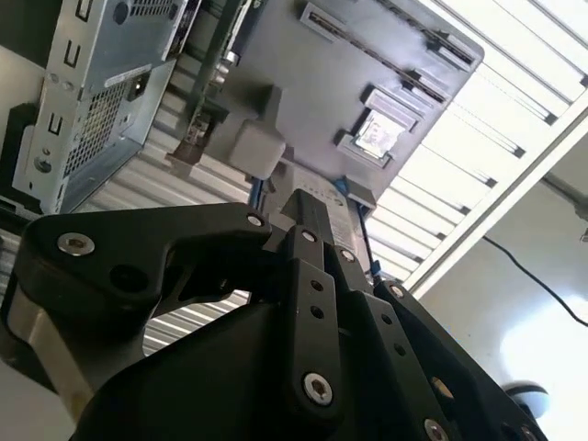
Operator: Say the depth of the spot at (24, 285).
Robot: 2.7 inches
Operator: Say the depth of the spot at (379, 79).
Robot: 12.7 inches
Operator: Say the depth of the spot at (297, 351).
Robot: 2.6 inches
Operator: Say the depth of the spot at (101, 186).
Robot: 11.2 inches
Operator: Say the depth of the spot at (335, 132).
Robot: 13.8 inches
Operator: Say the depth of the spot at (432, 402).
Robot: 2.7 inches
